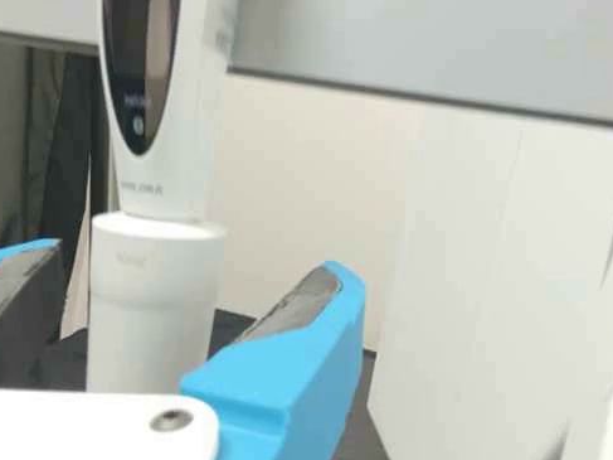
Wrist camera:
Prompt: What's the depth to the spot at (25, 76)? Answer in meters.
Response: 1.152 m, roughly.

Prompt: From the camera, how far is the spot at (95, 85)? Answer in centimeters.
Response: Around 120.0 cm.

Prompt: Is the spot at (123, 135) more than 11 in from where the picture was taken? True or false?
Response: false

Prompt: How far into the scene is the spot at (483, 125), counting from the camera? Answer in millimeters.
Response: Around 335 mm.

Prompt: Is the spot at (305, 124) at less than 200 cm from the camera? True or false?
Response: true

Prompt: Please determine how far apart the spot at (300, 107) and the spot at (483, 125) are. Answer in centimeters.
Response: 74.1 cm

